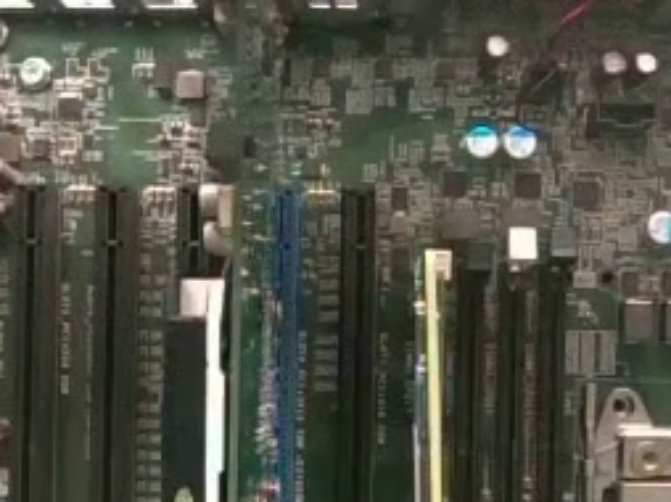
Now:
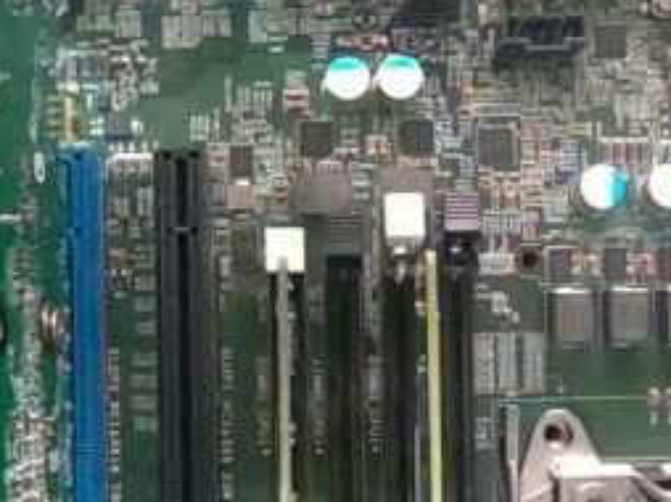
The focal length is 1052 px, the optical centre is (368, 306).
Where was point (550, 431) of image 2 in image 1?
[618, 404]
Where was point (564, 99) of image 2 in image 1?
[637, 160]
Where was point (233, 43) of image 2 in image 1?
[397, 112]
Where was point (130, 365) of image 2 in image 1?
[314, 343]
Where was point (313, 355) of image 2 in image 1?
[447, 341]
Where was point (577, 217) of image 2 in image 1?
[643, 248]
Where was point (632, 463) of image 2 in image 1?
out of view
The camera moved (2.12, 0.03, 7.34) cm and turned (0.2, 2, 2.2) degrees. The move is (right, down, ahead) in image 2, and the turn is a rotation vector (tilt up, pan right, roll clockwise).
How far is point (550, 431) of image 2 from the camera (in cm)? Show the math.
Match in image 1: (618, 404)
Lens distortion: small
Corrected for the turn = (618, 404) rotated by (-0.2, -2, -2.2) degrees = (583, 398)
Parallax in x = 583 - 550 = 33 px
Pixels from centre = 583 - 368 = 215 px
Depth = (focal length * move right - pixels from centre * move ahead) / parallax = (1052 * 2.12 - 215 * 7.34) / 33 = (2230.24 - 1578.1) / 33 = 652.14 / 33 = 19.8 cm
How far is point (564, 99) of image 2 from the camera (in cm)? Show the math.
Match in image 1: (637, 160)
Lens distortion: small
Corrected for the turn = (637, 160) rotated by (-0.2, -2, -2.2) degrees = (592, 155)
Parallax in y = 155 - 99 = 56 px
Pixels from centre = 155 - 306 = -151 px
Depth = (focal length * move down - pixels from centre * move ahead) / parallax = (1052 * 0.03 - (-151) * 7.34) / 56 = (31.56 - (-1108.34)) / 56 = 1139.9 / 56 = 20.4 cm
